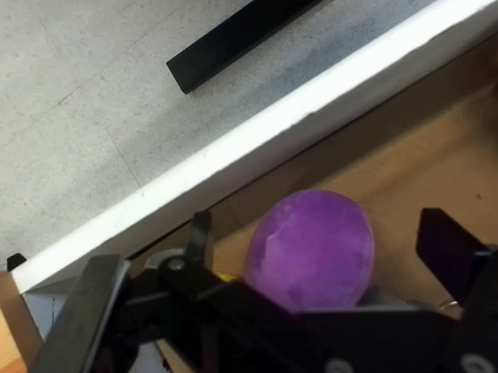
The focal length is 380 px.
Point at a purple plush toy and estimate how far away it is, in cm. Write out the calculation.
Pixel: (314, 248)
Opposite edges: (250, 241), (373, 261)
Size in the image = √((373 − 250)² + (261 − 241)²) = 125 px
Actual size ≈ 5.4 cm
Distance from the camera = focal length × actual size / size in the image = 380 × 5.4 / 125 = 16.4 cm
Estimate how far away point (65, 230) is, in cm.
78.2
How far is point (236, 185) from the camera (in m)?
0.208
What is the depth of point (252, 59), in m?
0.703
